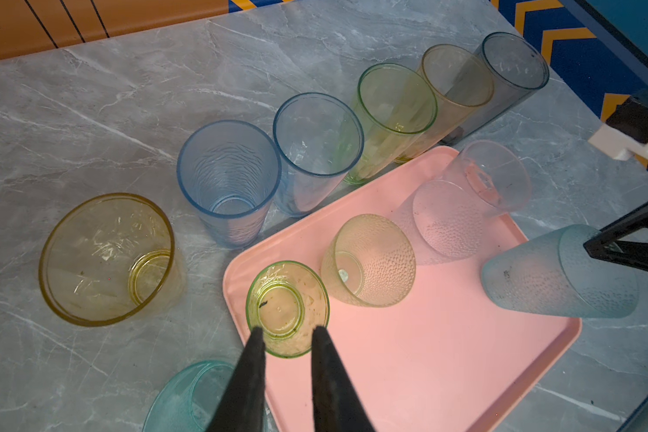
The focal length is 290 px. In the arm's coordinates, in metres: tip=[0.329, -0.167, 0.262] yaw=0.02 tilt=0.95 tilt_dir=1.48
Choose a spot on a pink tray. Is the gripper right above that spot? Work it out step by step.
Pink tray: at (444, 359)
Where the gripper would land: (255, 340)
Gap right in the picture ≈ 0.214 m
Gap up in the picture ≈ -0.018 m
Picture right, in the arm's axes = (cos(yaw), sin(yaw)) = (cos(0.02), sin(0.02)) = (1.000, 0.020)
Picture up, in the arm's axes = (-sin(yaw), cos(yaw)) = (-0.020, 1.000)
Move = gap right · picture right + gap up · picture up = 0.214 · (1.000, 0.020) + (-0.018) · (-0.020, 1.000) = (0.214, -0.014) m
Goal = tip + move = (0.329, -0.167) + (0.214, -0.014) = (0.543, -0.181) m
Length of the move = √(0.214² + (-0.014)²) = 0.214 m
Lined up (within 0.02 m)? 0.214 ≥ 0.02, so no
